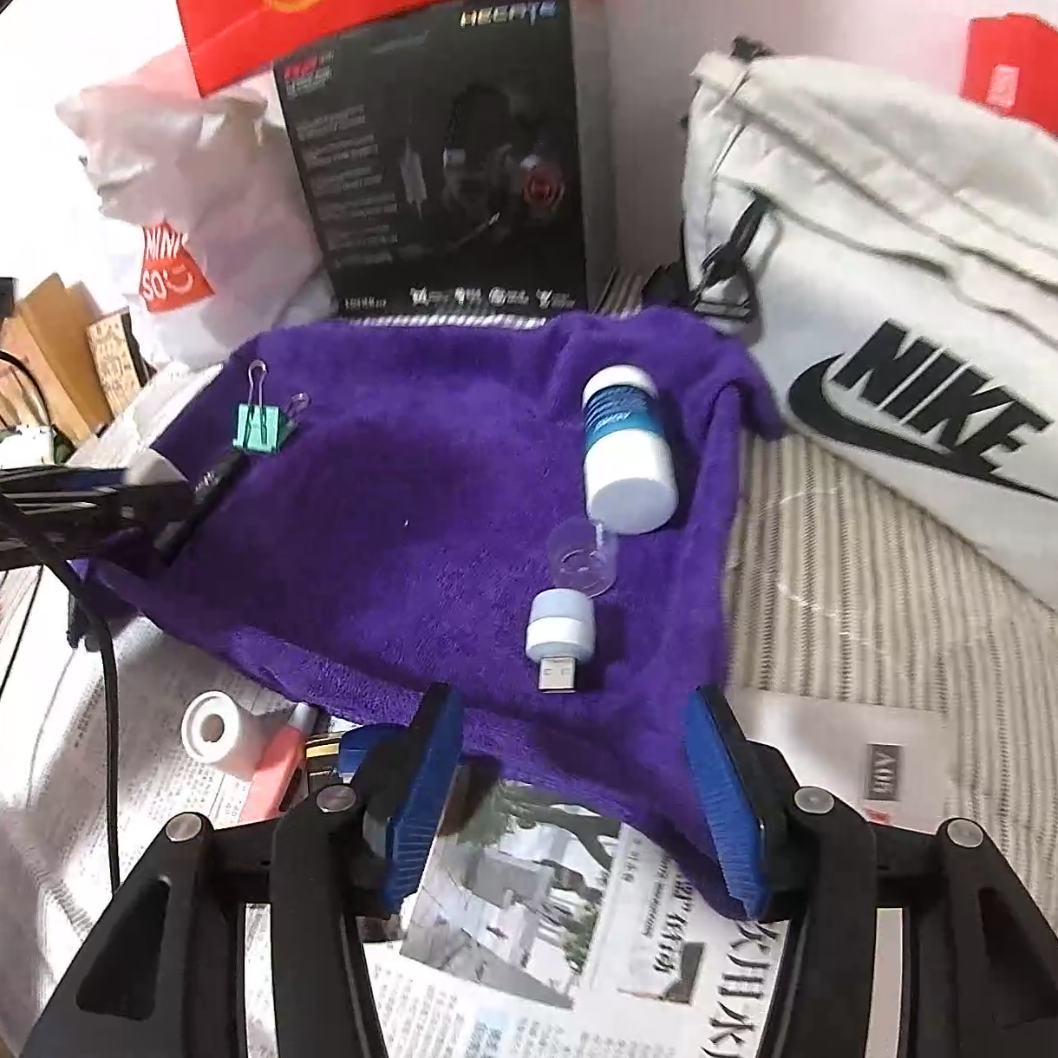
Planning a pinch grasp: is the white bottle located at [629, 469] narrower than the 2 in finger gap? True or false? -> True.
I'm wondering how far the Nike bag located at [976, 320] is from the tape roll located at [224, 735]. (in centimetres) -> About 32.7 cm.
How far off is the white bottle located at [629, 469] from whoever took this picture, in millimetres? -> About 202 mm.
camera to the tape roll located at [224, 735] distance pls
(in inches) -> About 6.1 in.
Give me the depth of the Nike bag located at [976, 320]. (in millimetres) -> About 151 mm.
